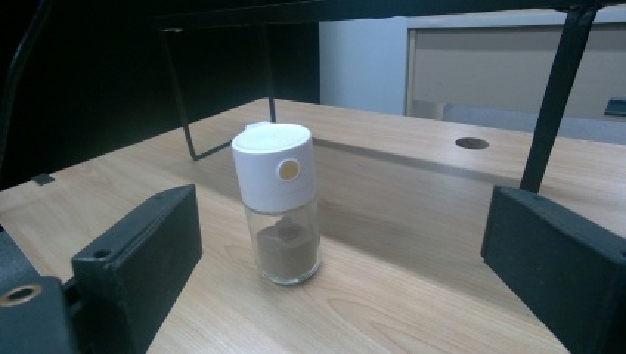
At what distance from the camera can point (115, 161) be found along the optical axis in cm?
71.8

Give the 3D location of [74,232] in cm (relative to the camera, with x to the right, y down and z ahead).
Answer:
(-35.1, 8.2, 47.0)

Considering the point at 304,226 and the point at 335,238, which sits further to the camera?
the point at 335,238

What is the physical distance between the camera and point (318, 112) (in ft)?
3.049

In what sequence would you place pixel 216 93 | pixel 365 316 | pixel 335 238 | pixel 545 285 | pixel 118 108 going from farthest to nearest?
pixel 216 93, pixel 118 108, pixel 335 238, pixel 365 316, pixel 545 285

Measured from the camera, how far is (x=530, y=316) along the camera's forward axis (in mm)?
299

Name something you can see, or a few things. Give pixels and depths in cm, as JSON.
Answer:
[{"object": "white cap", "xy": [279, 202], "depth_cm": 30.5}]

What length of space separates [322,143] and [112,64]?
681 mm

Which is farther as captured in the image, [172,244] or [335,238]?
[335,238]

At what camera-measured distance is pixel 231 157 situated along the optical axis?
70.9 cm

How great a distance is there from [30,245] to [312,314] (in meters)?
0.408

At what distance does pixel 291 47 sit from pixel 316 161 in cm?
107.9

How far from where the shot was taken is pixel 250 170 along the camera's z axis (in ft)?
0.962

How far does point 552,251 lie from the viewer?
0.072 metres

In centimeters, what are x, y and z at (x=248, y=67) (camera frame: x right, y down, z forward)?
(-25.4, -43.7, 127.6)

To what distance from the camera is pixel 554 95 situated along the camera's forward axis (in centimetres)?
26.1

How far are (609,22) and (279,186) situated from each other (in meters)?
1.667

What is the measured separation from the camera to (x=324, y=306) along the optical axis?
33.1cm
